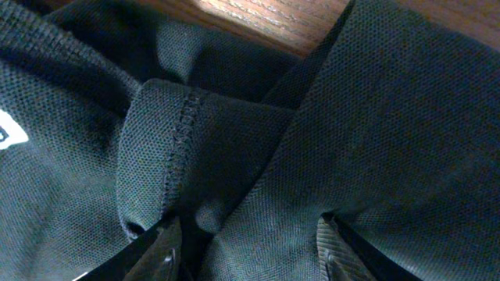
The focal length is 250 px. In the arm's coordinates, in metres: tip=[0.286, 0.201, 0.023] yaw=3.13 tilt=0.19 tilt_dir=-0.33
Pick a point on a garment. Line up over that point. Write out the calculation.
Garment: at (177, 119)
Spot straight below the gripper: (247, 231)
Error right in the image ≈ -0.023 m
Error up in the image ≈ 0.042 m
Image right, in the arm's axes = (cos(yaw), sin(yaw)) = (cos(3.13), sin(3.13)) = (-1.000, 0.012)
Image up, in the arm's axes = (-sin(yaw), cos(yaw)) = (-0.012, -1.000)
Move = error right × image right + error up × image up = -0.023 × (-1.000, 0.012) + 0.042 × (-0.012, -1.000) = (0.022, -0.042) m
Goal = tip + move = (0.286, 0.201) + (0.022, -0.042) = (0.308, 0.159) m
Length of the move = √(0.022² + (-0.042)²) = 0.047 m
Lined up already (within 0.02 m)? 0.047 ≥ 0.02, so no
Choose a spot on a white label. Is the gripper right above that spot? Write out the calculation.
White label: at (12, 133)
Spot straight below the gripper: (247, 231)
Error right in the image ≈ -0.084 m
Error up in the image ≈ 0.036 m
Image right, in the arm's axes = (cos(yaw), sin(yaw)) = (cos(3.13), sin(3.13)) = (-1.000, 0.012)
Image up, in the arm's axes = (-sin(yaw), cos(yaw)) = (-0.012, -1.000)
Move = error right × image right + error up × image up = -0.084 × (-1.000, 0.012) + 0.036 × (-0.012, -1.000) = (0.084, -0.037) m
Goal = tip + move = (0.286, 0.201) + (0.084, -0.037) = (0.370, 0.164) m
Length of the move = √(0.084² + (-0.037)²) = 0.092 m
Lined up (within 0.02 m)? 0.092 ≥ 0.02, so no
